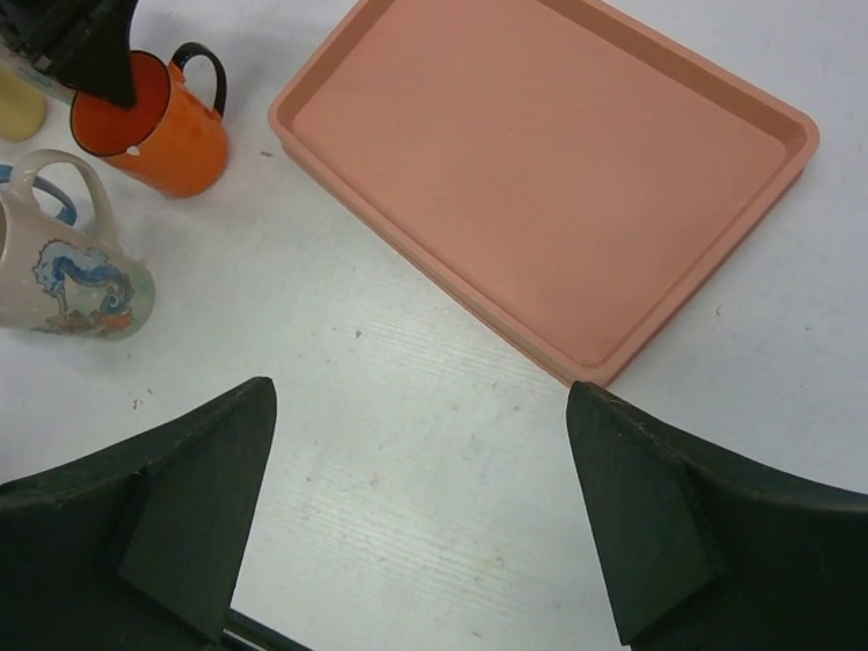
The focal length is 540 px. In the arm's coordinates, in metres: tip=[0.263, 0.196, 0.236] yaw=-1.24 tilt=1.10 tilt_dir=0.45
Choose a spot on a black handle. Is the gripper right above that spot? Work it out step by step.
Black handle: pixel (187, 50)
Spot straight below the gripper: (500, 423)
Gap right in the picture ~ -0.236 m
Gap up in the picture ~ 0.290 m
Picture right, in the arm's axes = (cos(yaw), sin(yaw)) = (cos(-1.24), sin(-1.24)) = (0.325, -0.946)
Picture up, in the arm's axes = (-sin(yaw), cos(yaw)) = (0.946, 0.325)
Move = gap right * picture right + gap up * picture up = -0.236 * (0.325, -0.946) + 0.290 * (0.946, 0.325) = (0.198, 0.318) m
New position = tip + move = (0.263, 0.196) + (0.198, 0.318) = (0.461, 0.514) m
Length of the move = sqrt(0.198**2 + 0.318**2) = 0.375 m
Lined up (within 0.02 m)? 0.375 >= 0.02, so no
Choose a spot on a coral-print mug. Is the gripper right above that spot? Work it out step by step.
Coral-print mug: pixel (68, 281)
Spot straight below the gripper: (500, 423)
Gap right in the picture ~ -0.287 m
Gap up in the picture ~ 0.093 m
Picture right, in the arm's axes = (cos(yaw), sin(yaw)) = (cos(-1.24), sin(-1.24)) = (0.325, -0.946)
Picture up, in the arm's axes = (-sin(yaw), cos(yaw)) = (0.946, 0.325)
Move = gap right * picture right + gap up * picture up = -0.287 * (0.325, -0.946) + 0.093 * (0.946, 0.325) = (-0.005, 0.302) m
New position = tip + move = (0.263, 0.196) + (-0.005, 0.302) = (0.258, 0.498) m
Length of the move = sqrt((-0.005)**2 + 0.302**2) = 0.302 m
Lined up (within 0.02 m)? 0.302 >= 0.02, so no
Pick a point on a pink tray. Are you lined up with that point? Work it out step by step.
Pink tray: pixel (562, 163)
Spot straight below the gripper: (500, 423)
Gap right in the picture ~ 0.051 m
Gap up in the picture ~ 0.185 m
Picture right, in the arm's axes = (cos(yaw), sin(yaw)) = (cos(-1.24), sin(-1.24)) = (0.325, -0.946)
Picture up, in the arm's axes = (-sin(yaw), cos(yaw)) = (0.946, 0.325)
Move = gap right * picture right + gap up * picture up = 0.051 * (0.325, -0.946) + 0.185 * (0.946, 0.325) = (0.192, 0.012) m
New position = tip + move = (0.263, 0.196) + (0.192, 0.012) = (0.455, 0.208) m
Length of the move = sqrt(0.192**2 + 0.012**2) = 0.192 m
Lined up (within 0.02 m)? 0.192 >= 0.02, so no
